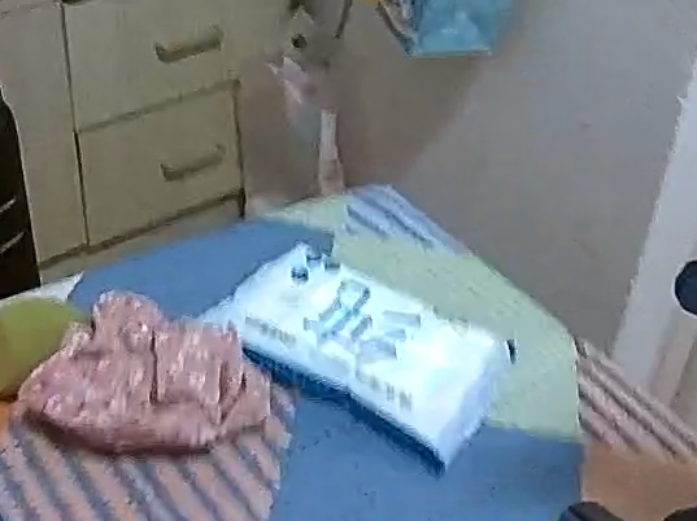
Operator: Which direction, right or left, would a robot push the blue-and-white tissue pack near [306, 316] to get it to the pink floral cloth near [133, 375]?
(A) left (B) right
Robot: A
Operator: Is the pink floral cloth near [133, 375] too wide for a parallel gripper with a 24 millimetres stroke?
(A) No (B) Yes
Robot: B
